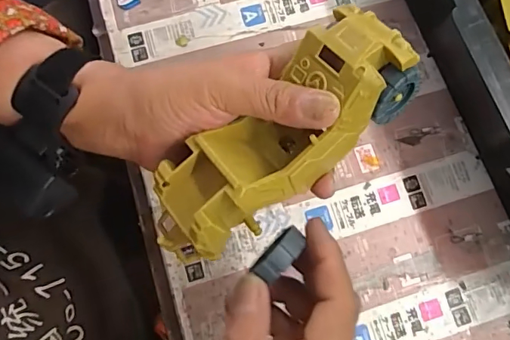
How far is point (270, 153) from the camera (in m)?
0.232
